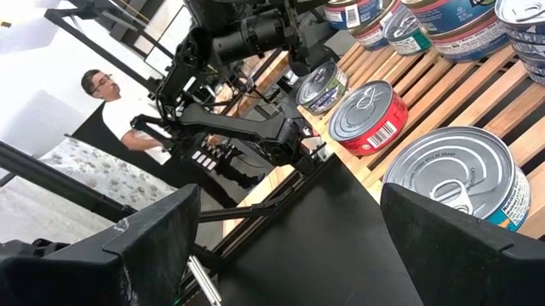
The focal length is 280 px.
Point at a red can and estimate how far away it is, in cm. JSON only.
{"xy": [368, 116], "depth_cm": 29.6}
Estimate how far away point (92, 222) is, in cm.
247.9
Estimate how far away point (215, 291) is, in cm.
67.0
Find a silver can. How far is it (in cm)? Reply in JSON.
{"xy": [456, 171], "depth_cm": 18.6}
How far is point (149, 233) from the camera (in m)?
0.069
